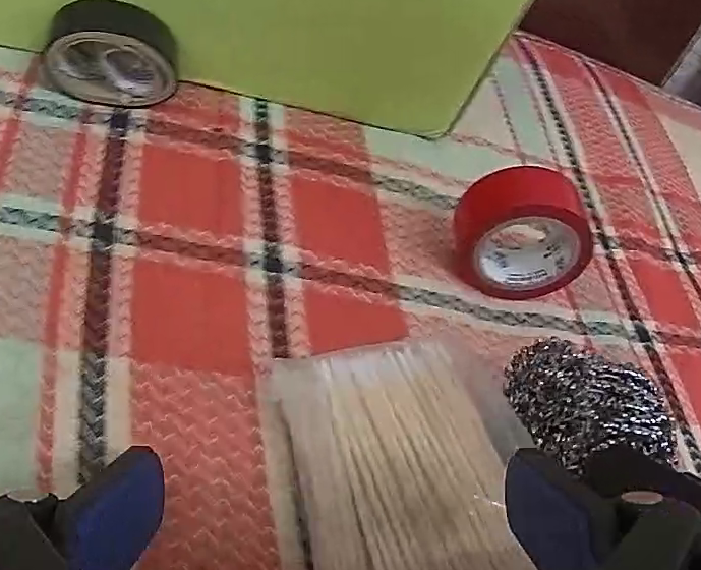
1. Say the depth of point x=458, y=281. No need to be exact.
Around 0.25 m.
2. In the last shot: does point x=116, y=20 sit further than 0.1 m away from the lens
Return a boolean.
true
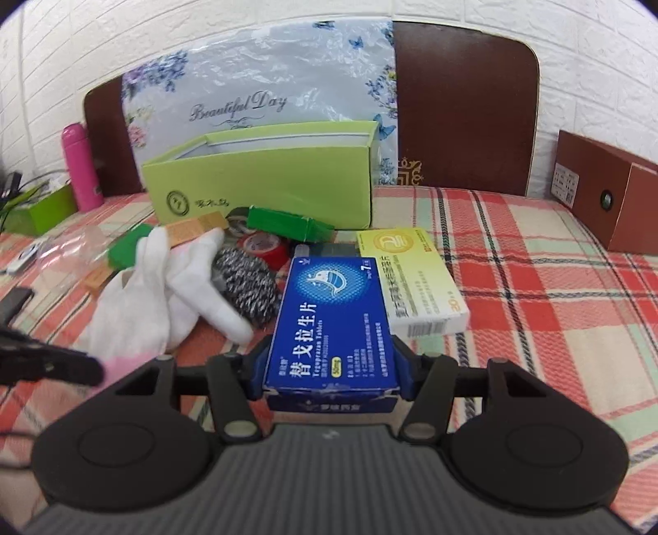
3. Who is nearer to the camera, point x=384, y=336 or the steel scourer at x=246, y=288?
Closer: point x=384, y=336
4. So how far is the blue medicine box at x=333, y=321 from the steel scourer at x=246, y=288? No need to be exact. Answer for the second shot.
About 0.10 m, straight-line.
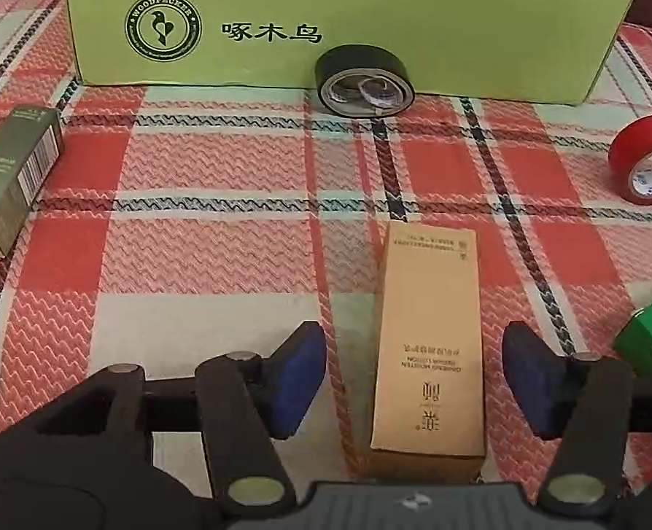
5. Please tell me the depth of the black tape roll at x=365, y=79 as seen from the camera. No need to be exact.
Approximately 0.23 m.
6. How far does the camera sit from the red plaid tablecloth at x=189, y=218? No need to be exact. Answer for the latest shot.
About 0.20 m from the camera.
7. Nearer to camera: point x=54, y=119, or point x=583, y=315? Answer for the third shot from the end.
Should be point x=54, y=119.
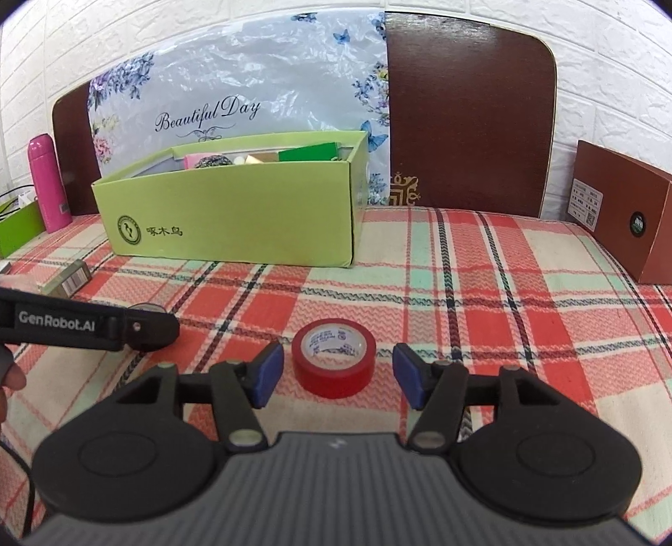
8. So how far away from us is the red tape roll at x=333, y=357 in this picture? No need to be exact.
The red tape roll at x=333, y=357 sits about 0.17 m away.
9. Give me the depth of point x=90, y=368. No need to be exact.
It's 0.16 m away.
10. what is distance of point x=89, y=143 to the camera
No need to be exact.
The camera is 0.39 m from point x=89, y=143.
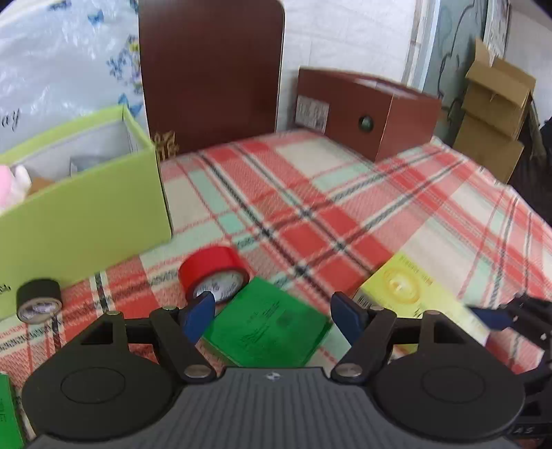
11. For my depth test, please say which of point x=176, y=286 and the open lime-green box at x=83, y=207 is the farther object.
Farther: point x=176, y=286
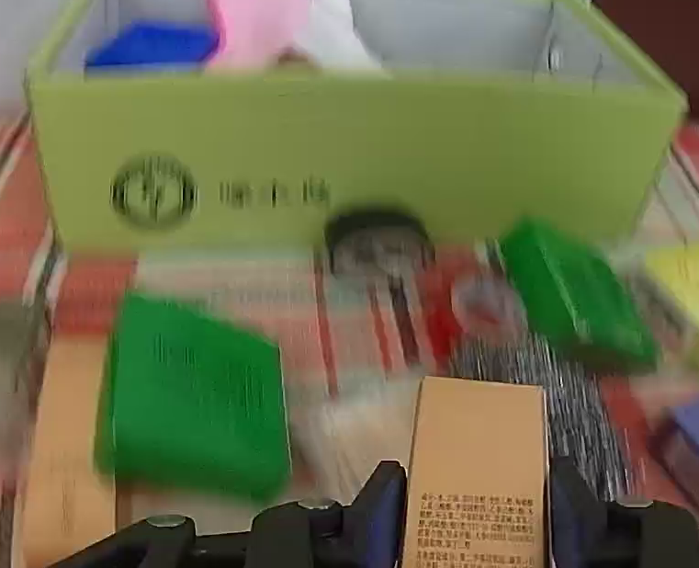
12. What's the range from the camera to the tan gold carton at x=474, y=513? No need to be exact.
0.13 m from the camera.
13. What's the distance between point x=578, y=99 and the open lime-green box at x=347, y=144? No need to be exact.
About 0.10 m, straight-line.
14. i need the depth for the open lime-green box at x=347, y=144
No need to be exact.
Depth: 0.27 m.
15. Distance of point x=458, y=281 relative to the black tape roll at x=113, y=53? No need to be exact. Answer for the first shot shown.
It's about 0.14 m.
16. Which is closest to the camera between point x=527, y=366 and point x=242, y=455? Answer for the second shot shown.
Should be point x=242, y=455.
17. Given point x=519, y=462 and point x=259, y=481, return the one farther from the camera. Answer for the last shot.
Point x=259, y=481.
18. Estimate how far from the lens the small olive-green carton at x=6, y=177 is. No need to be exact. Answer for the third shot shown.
0.17 m, roughly.
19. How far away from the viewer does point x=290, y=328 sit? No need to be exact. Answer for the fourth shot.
Approximately 0.20 m.
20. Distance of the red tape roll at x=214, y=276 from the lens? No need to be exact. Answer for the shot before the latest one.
Estimated at 0.16 m.
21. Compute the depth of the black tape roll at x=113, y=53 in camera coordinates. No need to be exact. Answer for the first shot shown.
It's roughly 0.22 m from the lens.
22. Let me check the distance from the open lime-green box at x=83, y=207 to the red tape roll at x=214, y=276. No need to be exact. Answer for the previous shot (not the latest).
It comes to 0.10 m.
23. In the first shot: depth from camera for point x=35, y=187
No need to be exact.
The camera is 0.20 m from point x=35, y=187.
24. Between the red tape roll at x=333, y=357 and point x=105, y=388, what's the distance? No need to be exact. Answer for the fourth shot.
~0.15 m
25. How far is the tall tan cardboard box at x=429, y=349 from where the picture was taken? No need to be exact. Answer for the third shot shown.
Roughly 0.14 m.
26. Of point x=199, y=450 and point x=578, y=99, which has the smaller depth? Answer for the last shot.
Point x=199, y=450.
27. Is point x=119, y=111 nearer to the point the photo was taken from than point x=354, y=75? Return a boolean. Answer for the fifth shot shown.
true
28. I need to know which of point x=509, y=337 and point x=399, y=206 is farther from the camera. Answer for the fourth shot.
The farther one is point x=399, y=206.
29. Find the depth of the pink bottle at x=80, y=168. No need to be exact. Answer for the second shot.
Approximately 0.45 m.
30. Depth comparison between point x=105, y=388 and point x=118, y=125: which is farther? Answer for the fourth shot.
Probably point x=118, y=125.
